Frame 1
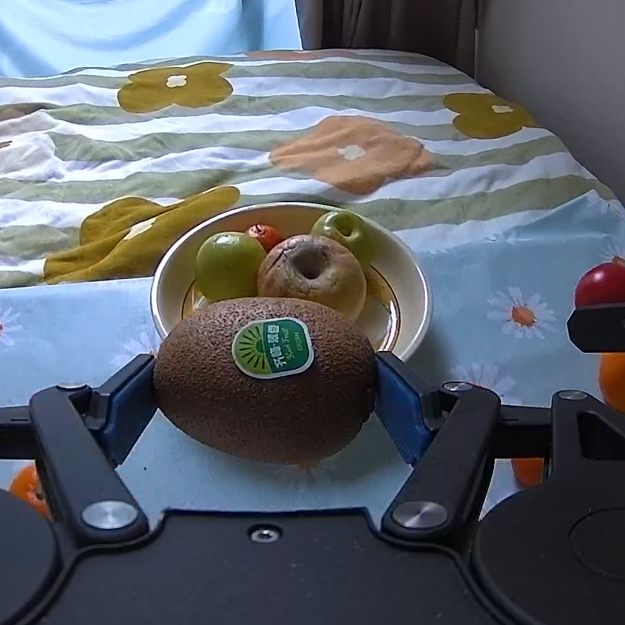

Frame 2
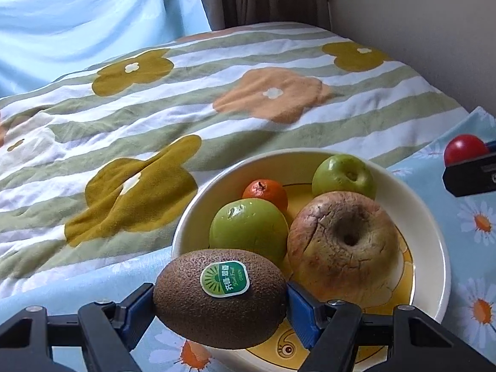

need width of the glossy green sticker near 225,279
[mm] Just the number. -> 20
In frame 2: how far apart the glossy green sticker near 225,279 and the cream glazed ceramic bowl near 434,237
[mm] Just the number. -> 169
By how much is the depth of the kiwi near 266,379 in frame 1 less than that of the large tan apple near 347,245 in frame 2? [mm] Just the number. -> 45
